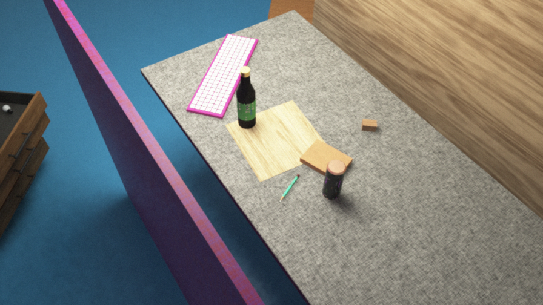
<question>distance from camera to the bottle at (246, 100)? Give it in m.</question>
<answer>1.37 m</answer>
<question>What is the distance between the camera and the can at (334, 179)? Give it in m.</question>
<answer>1.22 m</answer>
<question>Estimate the real-world distance between the block at (369, 125) and the keyboard at (222, 77). Give it in m.</question>
<answer>0.55 m</answer>
